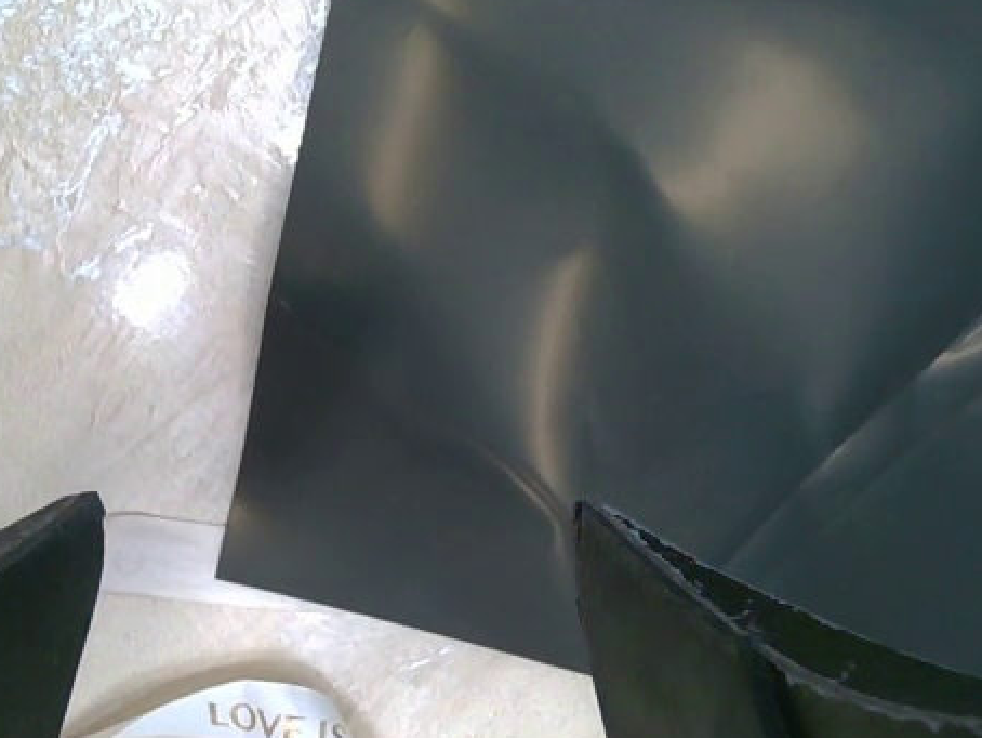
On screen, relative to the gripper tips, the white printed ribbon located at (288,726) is lower.
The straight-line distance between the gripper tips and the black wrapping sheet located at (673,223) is 167 mm.
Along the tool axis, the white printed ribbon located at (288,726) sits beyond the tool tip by 15 mm.
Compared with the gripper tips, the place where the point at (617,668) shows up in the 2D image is lower.
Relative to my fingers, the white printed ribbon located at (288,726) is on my left.
